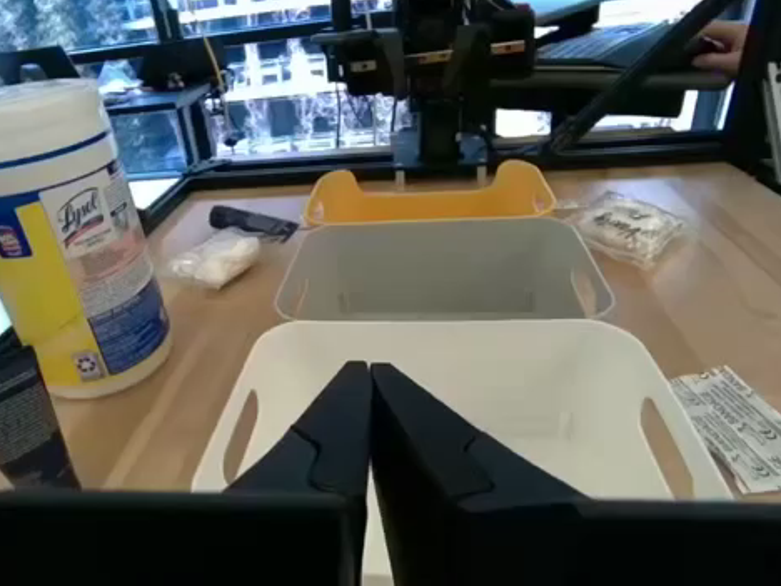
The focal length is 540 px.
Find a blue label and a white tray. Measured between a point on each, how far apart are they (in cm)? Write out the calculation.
Blue label: at (131, 328), depth ≈ 39.4 cm
White tray: at (549, 383), depth ≈ 28.9 cm
Offset in the image plane ≈ 26.1 cm
Depth offset = 39.4 - 28.9 = 10.5 cm
Distance = sqrt(offset in the image plane^2 + depth offset^2) = sqrt(26.1^2 + 10.5^2) = 28.1 cm
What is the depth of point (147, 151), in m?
3.40
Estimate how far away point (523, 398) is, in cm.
29.6
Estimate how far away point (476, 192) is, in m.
0.53
